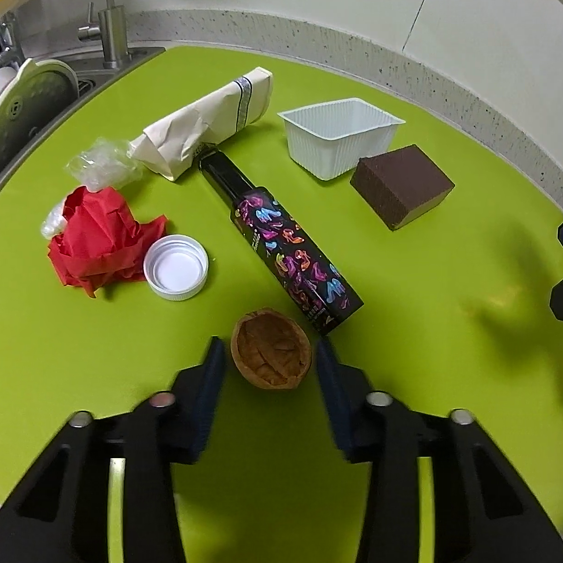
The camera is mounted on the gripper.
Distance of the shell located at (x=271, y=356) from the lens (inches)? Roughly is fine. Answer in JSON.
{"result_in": 5}
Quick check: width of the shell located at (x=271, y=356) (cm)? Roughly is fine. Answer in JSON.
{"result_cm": 4}
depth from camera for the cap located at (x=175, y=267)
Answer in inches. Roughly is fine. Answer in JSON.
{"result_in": 5}
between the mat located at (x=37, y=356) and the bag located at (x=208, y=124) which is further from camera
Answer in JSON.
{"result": "bag"}
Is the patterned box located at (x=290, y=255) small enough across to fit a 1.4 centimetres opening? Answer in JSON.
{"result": false}
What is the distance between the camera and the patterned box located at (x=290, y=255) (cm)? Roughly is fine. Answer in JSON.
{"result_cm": 13}
